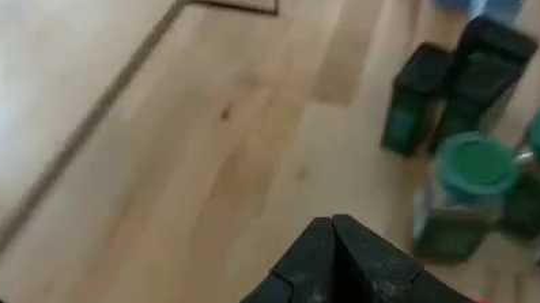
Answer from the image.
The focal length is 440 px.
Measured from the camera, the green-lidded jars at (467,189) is 24 centimeters away.
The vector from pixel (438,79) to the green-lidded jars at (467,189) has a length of 11 centimeters.
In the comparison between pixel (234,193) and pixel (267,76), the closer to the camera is pixel (234,193).
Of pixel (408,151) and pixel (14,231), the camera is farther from pixel (408,151).
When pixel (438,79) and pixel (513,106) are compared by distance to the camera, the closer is pixel (438,79).
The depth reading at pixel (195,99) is 45 centimeters.
